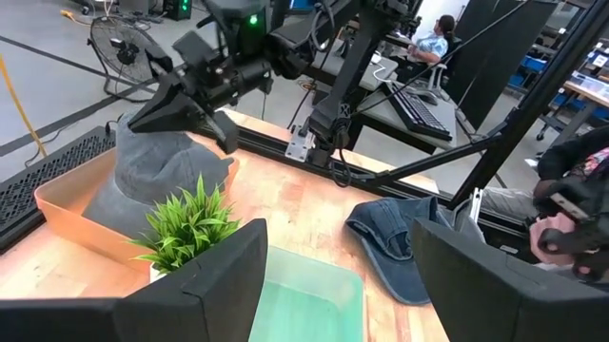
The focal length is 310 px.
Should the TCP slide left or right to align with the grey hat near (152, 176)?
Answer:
Left, that's it.
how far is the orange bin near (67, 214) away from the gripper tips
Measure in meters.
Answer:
approx 0.42 m
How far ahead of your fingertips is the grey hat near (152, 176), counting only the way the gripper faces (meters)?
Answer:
I'd say 0.31 m.
